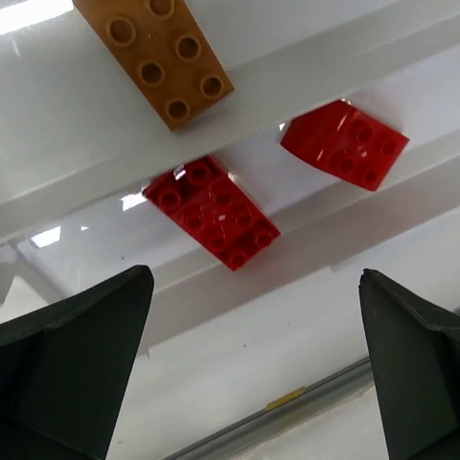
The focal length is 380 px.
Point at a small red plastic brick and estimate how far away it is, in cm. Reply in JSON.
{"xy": [335, 138], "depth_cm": 17.1}
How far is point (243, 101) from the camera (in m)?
0.166
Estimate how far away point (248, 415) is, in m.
0.323
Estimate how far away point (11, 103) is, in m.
0.139
